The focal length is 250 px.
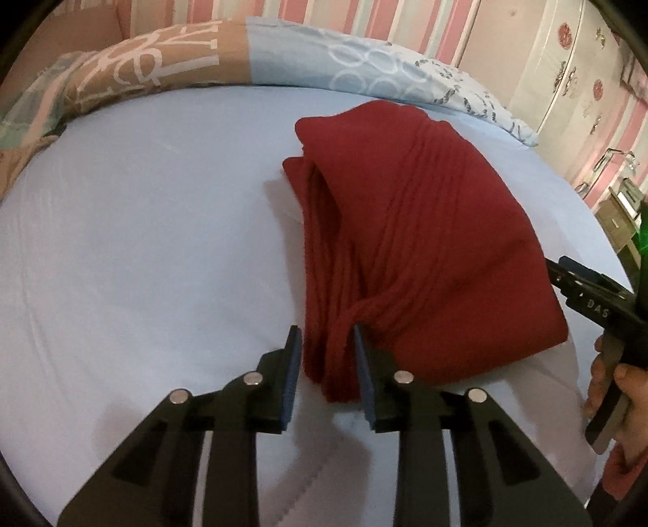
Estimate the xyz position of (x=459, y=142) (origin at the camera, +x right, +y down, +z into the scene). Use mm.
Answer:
(113, -104, 168)

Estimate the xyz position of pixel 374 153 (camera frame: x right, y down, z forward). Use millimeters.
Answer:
(34, -76, 155)

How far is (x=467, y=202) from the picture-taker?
14.0cm

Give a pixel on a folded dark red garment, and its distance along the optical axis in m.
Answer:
(425,243), 0.129 m

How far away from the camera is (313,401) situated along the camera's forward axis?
122mm

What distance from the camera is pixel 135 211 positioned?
179mm

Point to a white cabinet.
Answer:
[567,81]

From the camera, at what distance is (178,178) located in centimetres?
21.7

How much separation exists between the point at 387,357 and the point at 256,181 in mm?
205

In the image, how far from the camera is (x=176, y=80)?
0.390 meters

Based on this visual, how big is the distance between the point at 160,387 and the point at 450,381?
0.162m

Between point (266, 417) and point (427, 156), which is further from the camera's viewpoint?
point (427, 156)

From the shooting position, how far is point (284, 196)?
0.727 ft

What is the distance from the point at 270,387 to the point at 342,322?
0.053m

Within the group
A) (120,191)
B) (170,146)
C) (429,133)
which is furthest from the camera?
(170,146)

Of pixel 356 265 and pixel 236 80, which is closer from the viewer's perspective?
pixel 356 265

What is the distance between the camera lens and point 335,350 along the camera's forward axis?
0.116 metres

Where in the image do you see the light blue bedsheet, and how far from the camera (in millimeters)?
[141,243], 161 millimeters

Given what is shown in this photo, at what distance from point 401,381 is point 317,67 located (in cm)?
62.6

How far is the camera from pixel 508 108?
907 millimetres
